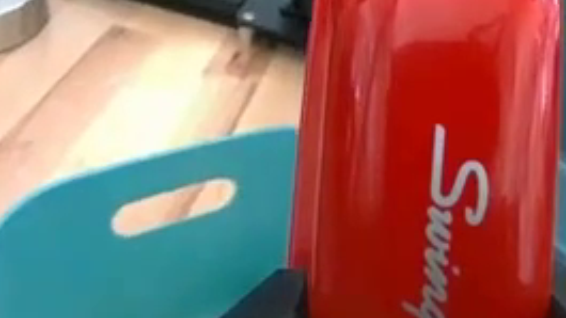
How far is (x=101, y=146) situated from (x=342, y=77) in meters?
0.428

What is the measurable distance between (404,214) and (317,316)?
0.017 meters

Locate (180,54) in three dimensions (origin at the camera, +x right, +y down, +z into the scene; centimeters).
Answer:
(-8.3, -8.6, 58.3)

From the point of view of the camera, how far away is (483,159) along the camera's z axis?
0.249 ft

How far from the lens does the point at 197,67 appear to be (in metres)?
0.574

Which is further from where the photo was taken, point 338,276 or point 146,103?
point 146,103

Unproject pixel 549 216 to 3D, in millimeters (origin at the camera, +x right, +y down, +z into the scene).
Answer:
(31, 7, 79)

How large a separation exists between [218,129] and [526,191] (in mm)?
449

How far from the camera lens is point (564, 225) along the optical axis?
486 mm

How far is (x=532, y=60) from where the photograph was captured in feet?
0.252

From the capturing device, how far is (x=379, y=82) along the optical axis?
0.078 m

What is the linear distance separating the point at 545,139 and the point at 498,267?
0.051ft

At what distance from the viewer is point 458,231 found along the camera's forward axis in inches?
3.01

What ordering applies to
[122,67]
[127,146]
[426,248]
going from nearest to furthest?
[426,248]
[127,146]
[122,67]

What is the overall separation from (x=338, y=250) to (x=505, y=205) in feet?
0.065

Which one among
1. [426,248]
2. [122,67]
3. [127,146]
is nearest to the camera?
[426,248]

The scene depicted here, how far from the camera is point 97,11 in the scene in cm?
61.5

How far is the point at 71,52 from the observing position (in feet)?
1.851

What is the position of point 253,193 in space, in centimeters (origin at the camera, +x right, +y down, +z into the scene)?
(-1.4, 1.7, 34.7)

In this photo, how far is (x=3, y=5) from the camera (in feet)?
1.781

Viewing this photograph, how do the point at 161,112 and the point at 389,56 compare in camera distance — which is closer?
the point at 389,56

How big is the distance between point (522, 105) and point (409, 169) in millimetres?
15
